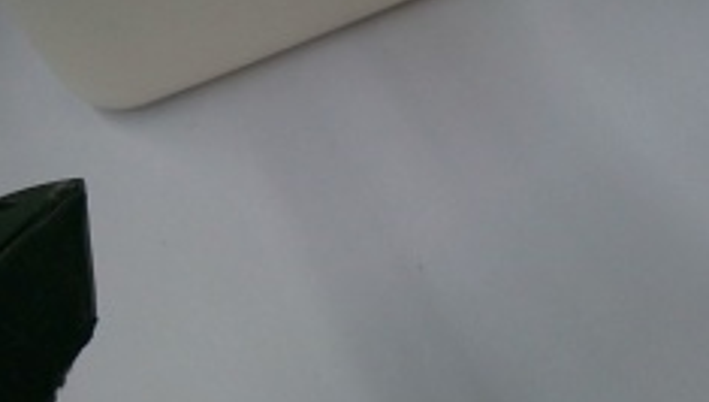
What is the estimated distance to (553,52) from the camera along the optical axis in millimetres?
308

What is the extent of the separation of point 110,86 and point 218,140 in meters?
0.052

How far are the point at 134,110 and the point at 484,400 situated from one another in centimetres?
19.7

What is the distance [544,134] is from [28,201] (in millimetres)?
241

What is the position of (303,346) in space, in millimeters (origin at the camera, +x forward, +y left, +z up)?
(247, 19, -53)

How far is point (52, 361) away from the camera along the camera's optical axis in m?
0.081

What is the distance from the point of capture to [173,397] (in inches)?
9.47

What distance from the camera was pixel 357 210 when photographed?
27.3 cm

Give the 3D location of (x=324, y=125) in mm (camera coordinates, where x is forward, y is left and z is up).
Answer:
(293, 14, 34)

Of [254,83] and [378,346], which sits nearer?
[378,346]

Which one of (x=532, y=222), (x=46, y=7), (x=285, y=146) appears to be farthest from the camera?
(x=285, y=146)

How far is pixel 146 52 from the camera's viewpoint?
0.267 m

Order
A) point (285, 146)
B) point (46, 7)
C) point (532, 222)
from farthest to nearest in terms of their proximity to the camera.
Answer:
1. point (285, 146)
2. point (532, 222)
3. point (46, 7)

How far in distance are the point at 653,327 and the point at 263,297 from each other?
0.476ft

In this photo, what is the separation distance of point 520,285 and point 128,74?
0.182 meters

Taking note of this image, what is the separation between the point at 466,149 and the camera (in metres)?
0.285

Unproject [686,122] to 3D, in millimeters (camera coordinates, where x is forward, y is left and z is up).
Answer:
(288, -146, 35)

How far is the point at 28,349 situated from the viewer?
7.5 centimetres

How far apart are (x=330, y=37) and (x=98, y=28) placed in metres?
0.113

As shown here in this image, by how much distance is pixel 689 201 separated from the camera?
269mm

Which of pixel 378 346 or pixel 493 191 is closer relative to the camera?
pixel 378 346

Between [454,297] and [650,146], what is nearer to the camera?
[454,297]

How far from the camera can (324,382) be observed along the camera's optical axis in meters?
0.241
